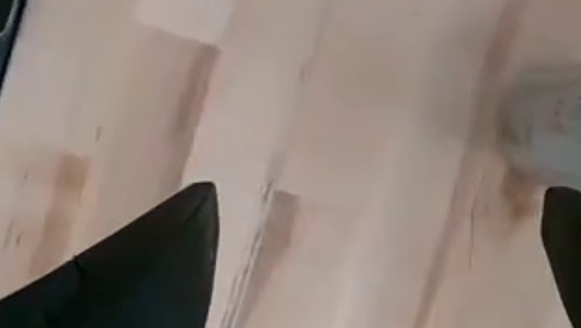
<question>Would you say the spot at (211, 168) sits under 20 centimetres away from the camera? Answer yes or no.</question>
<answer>no</answer>
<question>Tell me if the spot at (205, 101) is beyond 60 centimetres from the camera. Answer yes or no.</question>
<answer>no</answer>
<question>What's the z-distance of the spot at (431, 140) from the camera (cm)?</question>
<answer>28.4 centimetres</answer>
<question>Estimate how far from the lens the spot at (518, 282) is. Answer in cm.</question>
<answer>28.9 centimetres</answer>
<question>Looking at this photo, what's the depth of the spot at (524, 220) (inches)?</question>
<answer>11.2 inches</answer>
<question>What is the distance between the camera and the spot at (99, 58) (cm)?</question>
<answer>29.1 centimetres</answer>
